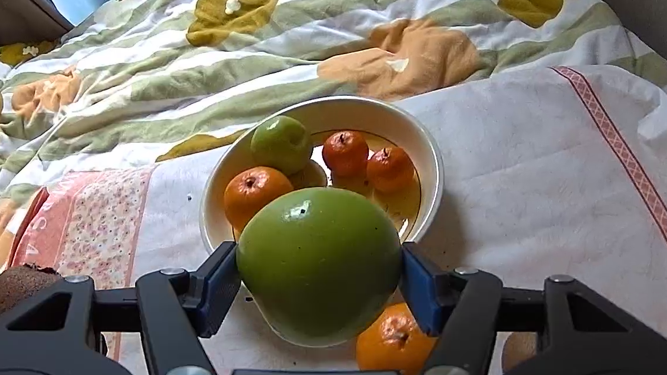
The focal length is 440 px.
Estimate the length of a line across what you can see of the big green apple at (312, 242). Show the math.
Physical size ≈ 4.7 cm
Opposite edges: (285, 194), (362, 331)
Size in the image = √((362 - 285)² + (331 - 194)²) = 157 px
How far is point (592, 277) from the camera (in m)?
0.259
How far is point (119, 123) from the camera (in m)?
0.904
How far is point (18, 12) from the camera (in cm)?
134.0
